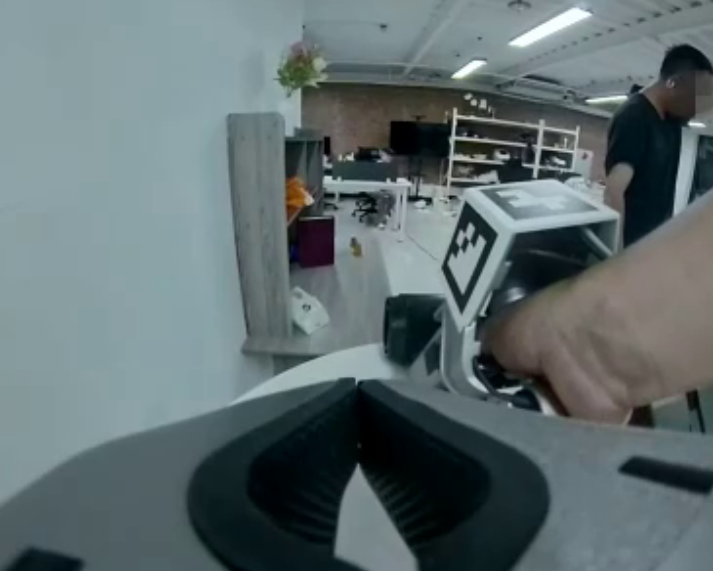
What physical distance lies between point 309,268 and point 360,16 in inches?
133.65

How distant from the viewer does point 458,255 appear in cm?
16.7

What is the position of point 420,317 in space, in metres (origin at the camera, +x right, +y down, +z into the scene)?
(0.058, 0.030, 0.267)

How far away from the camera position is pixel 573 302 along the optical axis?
11.3 cm

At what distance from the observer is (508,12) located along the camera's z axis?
211.9cm

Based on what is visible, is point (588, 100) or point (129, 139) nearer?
point (129, 139)

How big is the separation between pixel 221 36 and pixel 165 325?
23.54 inches

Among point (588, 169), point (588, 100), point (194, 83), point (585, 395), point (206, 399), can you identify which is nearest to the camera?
point (585, 395)

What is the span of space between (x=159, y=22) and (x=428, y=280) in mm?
2664

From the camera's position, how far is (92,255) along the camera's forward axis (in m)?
0.28

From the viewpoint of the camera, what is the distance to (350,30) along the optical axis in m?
3.02

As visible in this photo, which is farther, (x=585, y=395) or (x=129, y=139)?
(x=129, y=139)

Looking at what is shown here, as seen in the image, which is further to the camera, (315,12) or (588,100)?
(588,100)

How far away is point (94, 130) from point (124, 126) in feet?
0.17

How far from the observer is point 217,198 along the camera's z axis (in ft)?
1.94

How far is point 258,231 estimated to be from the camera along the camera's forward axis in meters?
0.70

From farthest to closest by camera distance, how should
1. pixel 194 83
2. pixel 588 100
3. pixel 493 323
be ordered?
pixel 588 100 > pixel 194 83 > pixel 493 323

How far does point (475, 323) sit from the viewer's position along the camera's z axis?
0.489 feet

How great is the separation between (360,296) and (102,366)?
85.9 cm

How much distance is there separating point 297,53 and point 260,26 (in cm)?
14.8

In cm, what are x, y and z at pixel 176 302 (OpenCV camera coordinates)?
(-32.3, 3.7, 48.9)

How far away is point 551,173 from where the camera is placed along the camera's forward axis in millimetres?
4401

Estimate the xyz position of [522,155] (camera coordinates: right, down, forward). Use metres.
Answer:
(2.875, -2.158, 4.323)
